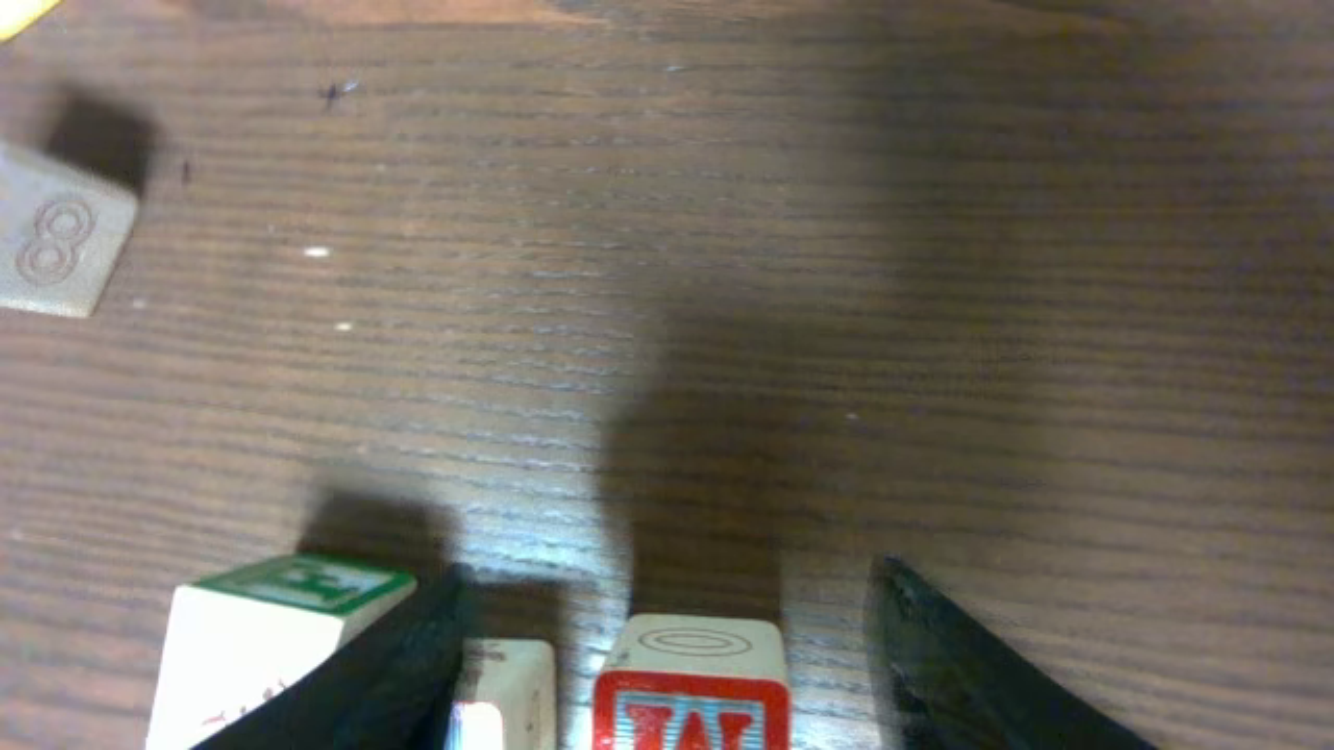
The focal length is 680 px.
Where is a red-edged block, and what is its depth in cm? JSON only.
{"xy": [693, 680], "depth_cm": 10.2}
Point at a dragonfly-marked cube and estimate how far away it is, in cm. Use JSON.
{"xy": [265, 617], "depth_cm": 11.0}
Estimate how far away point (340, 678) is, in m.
0.063
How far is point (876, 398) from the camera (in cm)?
13.0
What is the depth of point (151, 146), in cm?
15.3
